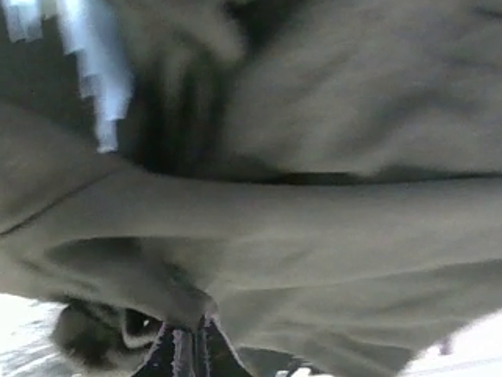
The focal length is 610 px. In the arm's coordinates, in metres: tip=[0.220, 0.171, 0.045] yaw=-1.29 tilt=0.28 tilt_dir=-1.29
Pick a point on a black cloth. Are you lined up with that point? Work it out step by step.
Black cloth: pixel (398, 124)
Spot straight below the gripper: (154, 218)
Error right in the image ≈ 0.046 m
Error up in the image ≈ 0.048 m
Image right, in the arm's axes = (cos(yaw), sin(yaw)) = (cos(-1.29), sin(-1.29)) = (0.277, -0.961)
Image up, in the arm's axes = (-sin(yaw), cos(yaw)) = (0.961, 0.277)
Move = error right · image right + error up · image up = 0.046 · (0.277, -0.961) + 0.048 · (0.961, 0.277) = (0.059, -0.031) m
Goal = tip + move = (0.220, 0.171) + (0.059, -0.031) = (0.279, 0.140) m
Length of the move = √(0.059² + (-0.031)²) = 0.067 m
Lined up (within 0.02 m)? 0.067 ≥ 0.02, so no
